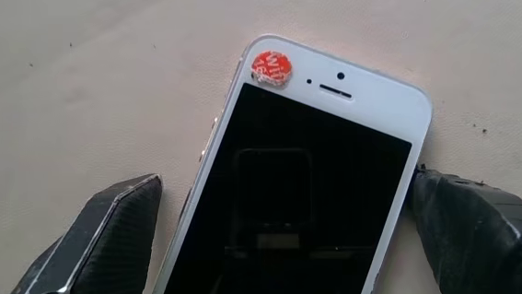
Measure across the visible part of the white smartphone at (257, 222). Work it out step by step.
True span ≈ 5.2 cm
Opposite edges: (188, 198), (380, 266)
Apparent span = sqrt((380 - 188)^2 + (266 - 198)^2) = 204 px
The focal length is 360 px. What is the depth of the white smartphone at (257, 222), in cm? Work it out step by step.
Depth = focal length * true span / apparent span = 360 * 5.2 / 204 = 9.2 cm
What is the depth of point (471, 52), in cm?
10.9
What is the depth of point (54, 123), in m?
0.116
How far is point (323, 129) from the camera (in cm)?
10.0
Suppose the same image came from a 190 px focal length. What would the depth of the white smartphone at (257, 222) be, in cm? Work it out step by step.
Depth = focal length * true span / apparent span = 190 * 5.2 / 204 = 4.8 cm
